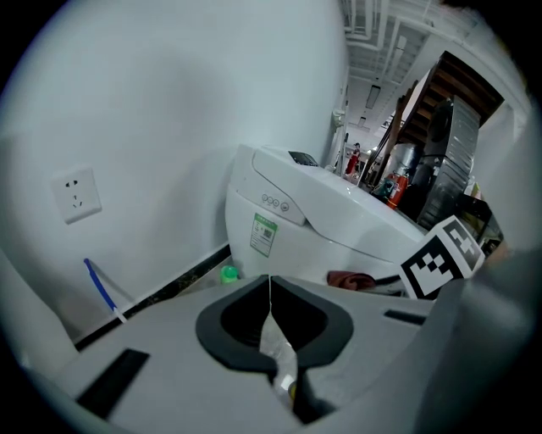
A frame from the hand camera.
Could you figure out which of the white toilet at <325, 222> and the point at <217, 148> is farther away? point at <217, 148>
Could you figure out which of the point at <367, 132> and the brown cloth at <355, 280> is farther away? point at <367, 132>
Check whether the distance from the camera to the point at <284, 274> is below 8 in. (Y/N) N
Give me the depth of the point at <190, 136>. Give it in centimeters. 24.4
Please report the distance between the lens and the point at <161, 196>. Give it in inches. 9.6
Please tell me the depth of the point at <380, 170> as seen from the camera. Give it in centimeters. 222.8
